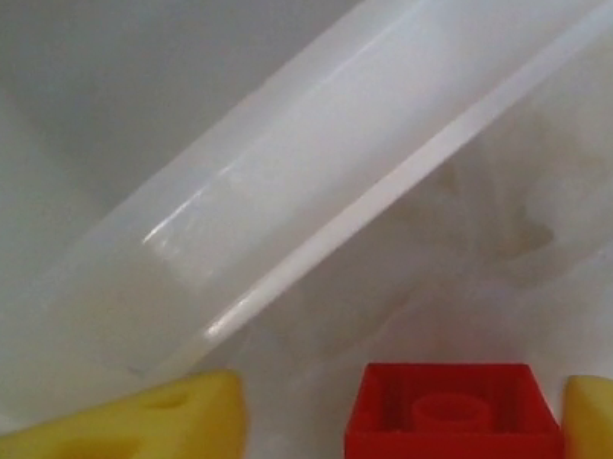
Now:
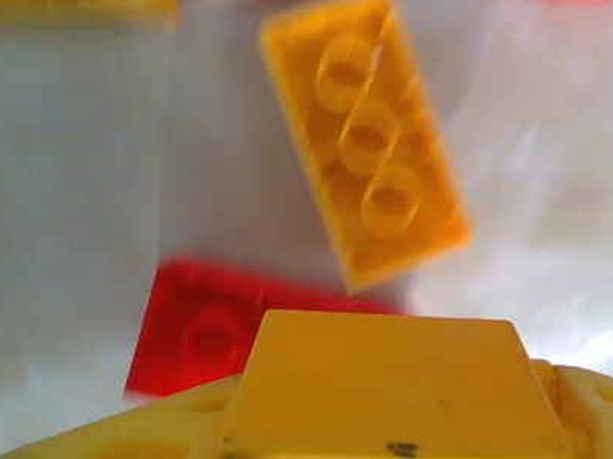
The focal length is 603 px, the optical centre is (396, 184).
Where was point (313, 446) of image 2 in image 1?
moved
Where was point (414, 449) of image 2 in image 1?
out of view
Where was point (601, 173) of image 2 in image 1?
out of view
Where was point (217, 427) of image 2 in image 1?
on the gripper
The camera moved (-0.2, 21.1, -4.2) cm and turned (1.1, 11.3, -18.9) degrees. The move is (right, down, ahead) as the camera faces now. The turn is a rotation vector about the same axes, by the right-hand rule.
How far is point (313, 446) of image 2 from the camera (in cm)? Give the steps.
In image 1: it moved, so can't triangulate
Depth ≈ 6.1 cm
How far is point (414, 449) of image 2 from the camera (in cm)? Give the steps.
In image 1: out of view, so can't triangulate
Depth ≈ 6.1 cm
